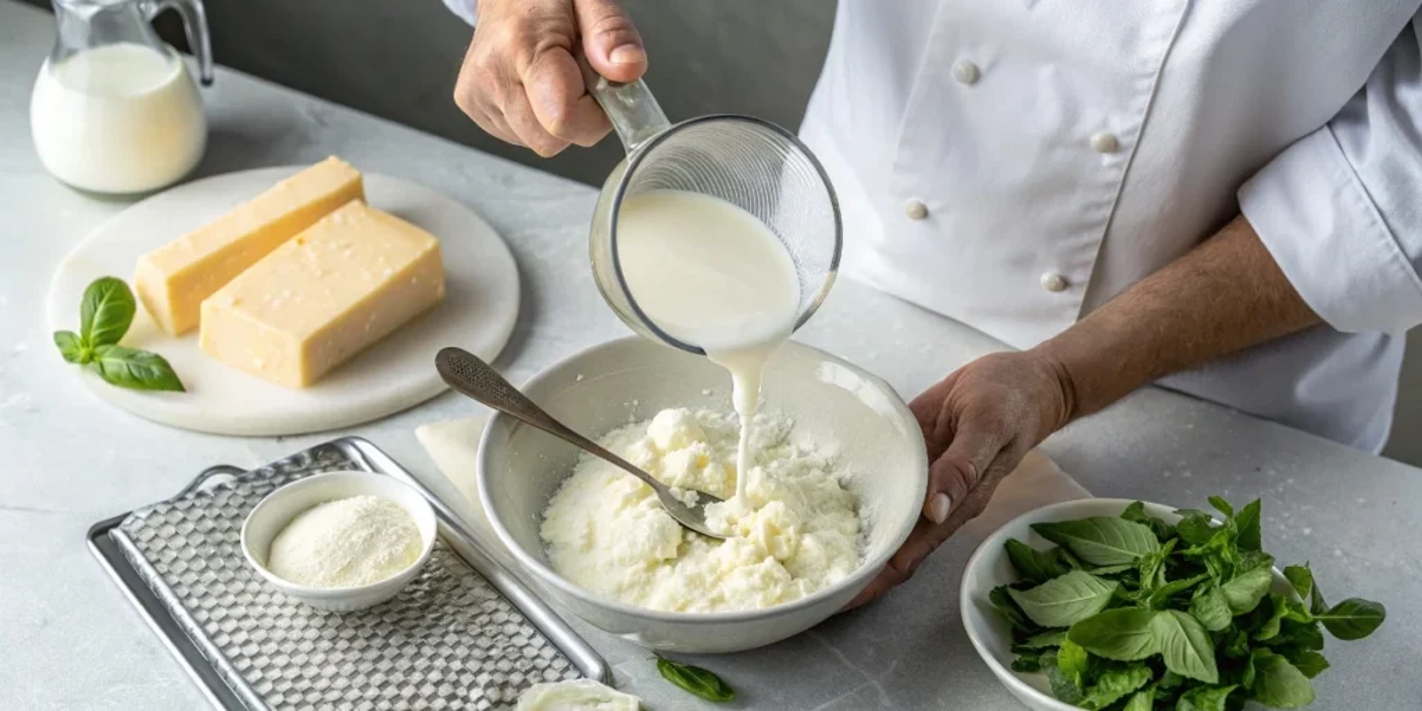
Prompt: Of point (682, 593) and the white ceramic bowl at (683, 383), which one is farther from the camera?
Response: white ceramic bowl at (683, 383)

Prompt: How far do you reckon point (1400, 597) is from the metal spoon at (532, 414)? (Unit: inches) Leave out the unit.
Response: 18.8

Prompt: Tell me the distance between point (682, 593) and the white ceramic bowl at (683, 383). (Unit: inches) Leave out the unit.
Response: 7.1

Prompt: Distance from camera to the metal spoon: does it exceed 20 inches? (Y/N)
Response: Y

